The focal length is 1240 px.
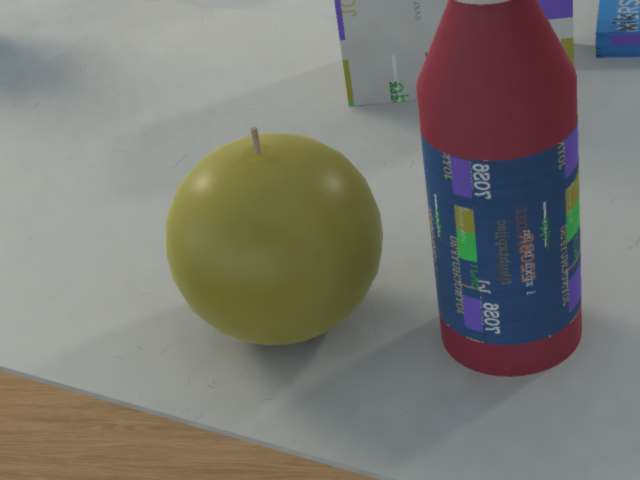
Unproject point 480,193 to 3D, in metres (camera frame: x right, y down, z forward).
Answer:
(0.053, -0.015, 0.411)

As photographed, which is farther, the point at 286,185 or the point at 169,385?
the point at 169,385

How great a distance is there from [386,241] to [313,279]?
98mm

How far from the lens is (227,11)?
762mm

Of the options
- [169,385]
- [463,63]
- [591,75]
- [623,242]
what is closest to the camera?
[463,63]

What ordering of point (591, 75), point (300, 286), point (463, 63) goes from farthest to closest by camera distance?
point (591, 75) → point (300, 286) → point (463, 63)

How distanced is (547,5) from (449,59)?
0.223 metres

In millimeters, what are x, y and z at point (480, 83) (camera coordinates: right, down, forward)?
(51, -49, 392)

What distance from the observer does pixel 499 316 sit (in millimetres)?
438

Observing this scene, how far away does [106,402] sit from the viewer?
5.927 feet

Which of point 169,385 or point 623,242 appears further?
point 623,242

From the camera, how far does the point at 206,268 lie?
1.466ft

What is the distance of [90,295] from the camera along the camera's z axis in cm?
53.2

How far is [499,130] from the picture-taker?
0.396 metres

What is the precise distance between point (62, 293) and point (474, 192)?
0.208 m

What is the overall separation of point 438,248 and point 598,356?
7.4 cm

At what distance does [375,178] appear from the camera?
22.80 inches

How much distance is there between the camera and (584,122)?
0.595 meters

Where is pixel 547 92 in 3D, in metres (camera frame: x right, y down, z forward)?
(0.072, -0.047, 0.395)

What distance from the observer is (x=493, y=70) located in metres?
0.390

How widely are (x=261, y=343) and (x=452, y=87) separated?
131 millimetres

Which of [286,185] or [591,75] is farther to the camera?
[591,75]

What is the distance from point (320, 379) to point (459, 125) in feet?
0.394
